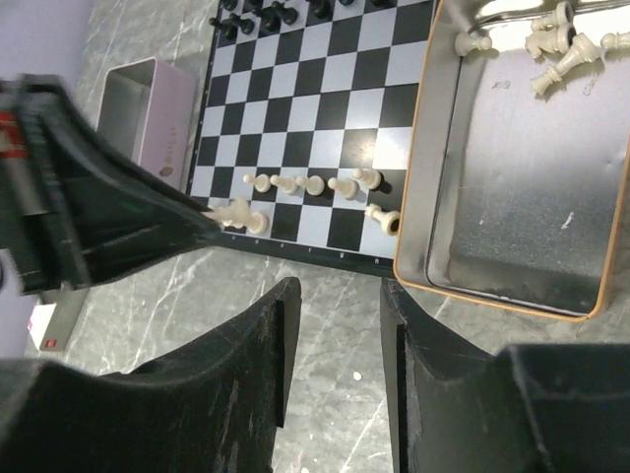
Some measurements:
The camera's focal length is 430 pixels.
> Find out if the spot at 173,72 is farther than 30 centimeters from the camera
Yep
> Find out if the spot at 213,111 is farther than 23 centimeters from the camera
Yep
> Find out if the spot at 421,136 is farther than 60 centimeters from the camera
Nope
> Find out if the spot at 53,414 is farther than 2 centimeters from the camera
Yep
